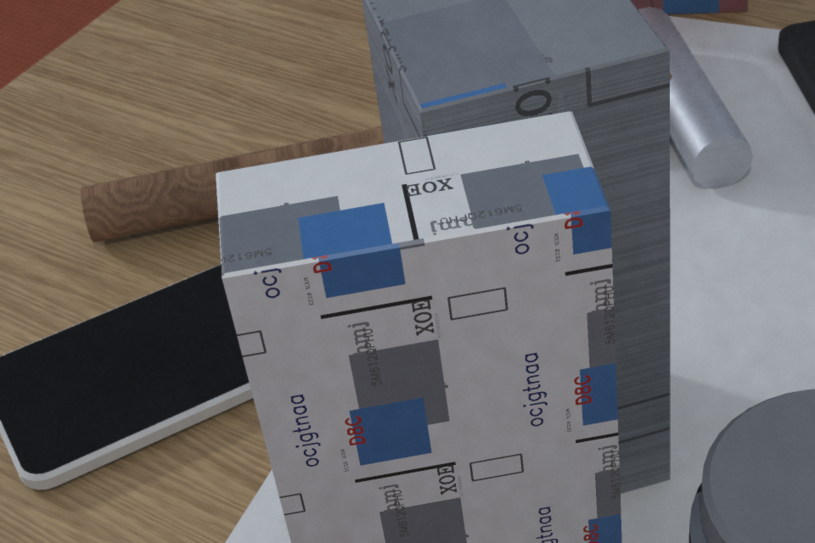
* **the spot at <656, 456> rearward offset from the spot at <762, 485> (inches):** 5
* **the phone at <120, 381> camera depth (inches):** 23
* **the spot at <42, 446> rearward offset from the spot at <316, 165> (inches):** 8
